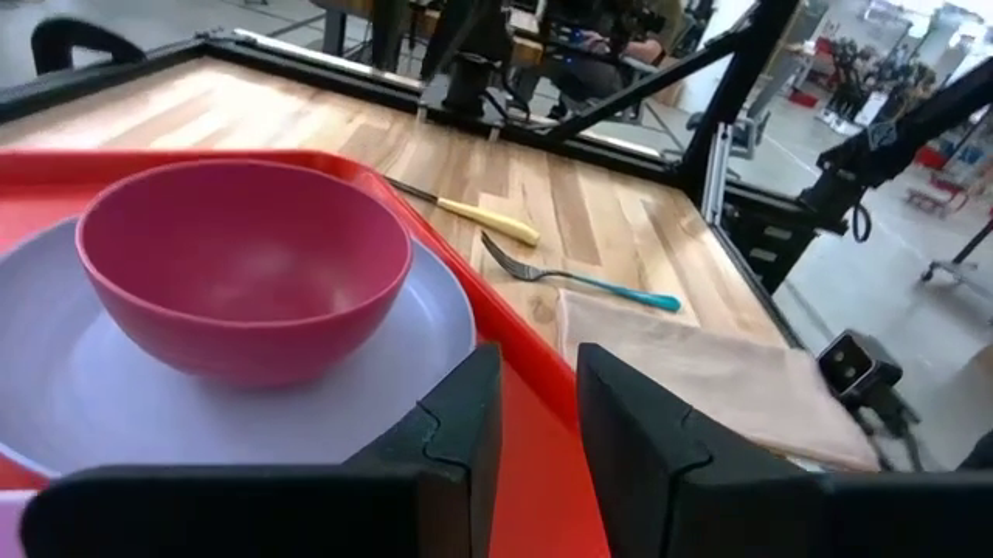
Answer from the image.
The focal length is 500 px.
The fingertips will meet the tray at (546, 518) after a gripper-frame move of 0.014 m to the right, 0.150 m down and 0.109 m forward.
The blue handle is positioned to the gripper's right.
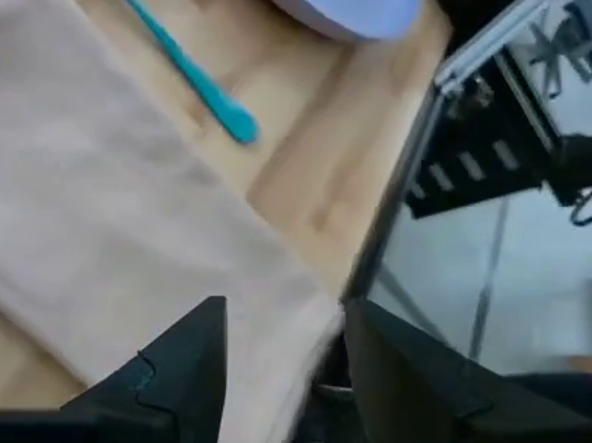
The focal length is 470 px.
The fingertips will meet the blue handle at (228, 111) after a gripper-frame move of 0.023 m to the left, 0.032 m up and 0.189 m forward.
